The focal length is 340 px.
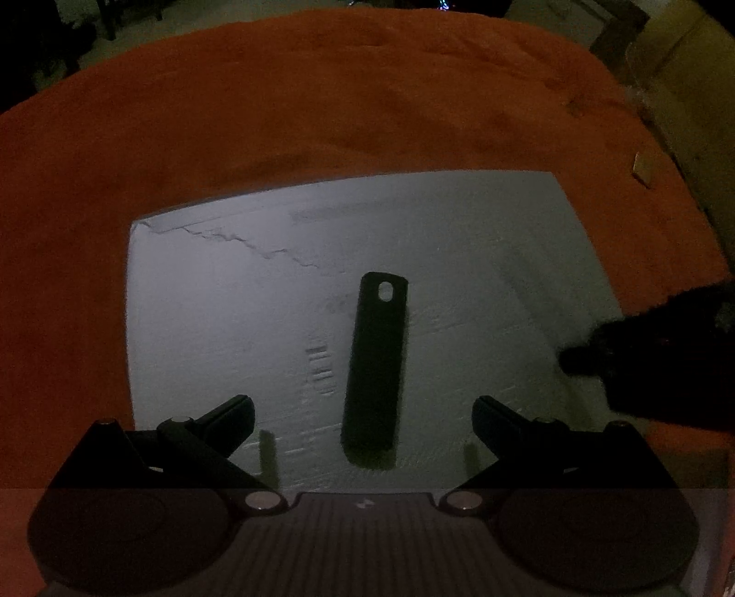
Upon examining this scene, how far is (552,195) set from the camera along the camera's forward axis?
0.881 feet

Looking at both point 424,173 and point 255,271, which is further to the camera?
point 424,173

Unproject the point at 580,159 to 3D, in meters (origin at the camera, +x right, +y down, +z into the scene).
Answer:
(0.270, -0.207, 0.339)

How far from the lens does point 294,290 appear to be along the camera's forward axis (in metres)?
0.21

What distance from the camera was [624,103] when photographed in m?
0.44

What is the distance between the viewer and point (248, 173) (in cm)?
25.8

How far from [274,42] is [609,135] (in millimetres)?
510

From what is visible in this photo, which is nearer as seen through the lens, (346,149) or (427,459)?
(427,459)

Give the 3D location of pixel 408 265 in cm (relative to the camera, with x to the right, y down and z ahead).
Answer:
(2.7, -3.8, 22.5)

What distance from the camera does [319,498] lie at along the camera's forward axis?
2.38 inches

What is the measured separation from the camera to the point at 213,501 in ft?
0.18

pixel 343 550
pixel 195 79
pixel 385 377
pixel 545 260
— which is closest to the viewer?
pixel 343 550

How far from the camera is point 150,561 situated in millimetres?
38

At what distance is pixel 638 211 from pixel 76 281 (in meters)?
0.61

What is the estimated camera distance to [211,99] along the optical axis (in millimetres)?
283

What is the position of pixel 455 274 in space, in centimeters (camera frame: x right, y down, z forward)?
(6.0, -3.2, 22.7)

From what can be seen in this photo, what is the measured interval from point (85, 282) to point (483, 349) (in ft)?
0.99

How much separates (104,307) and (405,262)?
0.22 metres

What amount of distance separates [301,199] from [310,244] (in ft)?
0.12

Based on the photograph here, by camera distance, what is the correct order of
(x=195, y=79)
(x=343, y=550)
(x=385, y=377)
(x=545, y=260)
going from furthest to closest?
(x=195, y=79) > (x=545, y=260) > (x=385, y=377) > (x=343, y=550)

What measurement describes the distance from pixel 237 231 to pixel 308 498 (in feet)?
0.65

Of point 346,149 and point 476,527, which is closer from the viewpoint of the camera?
point 476,527

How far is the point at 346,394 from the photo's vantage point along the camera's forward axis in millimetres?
187
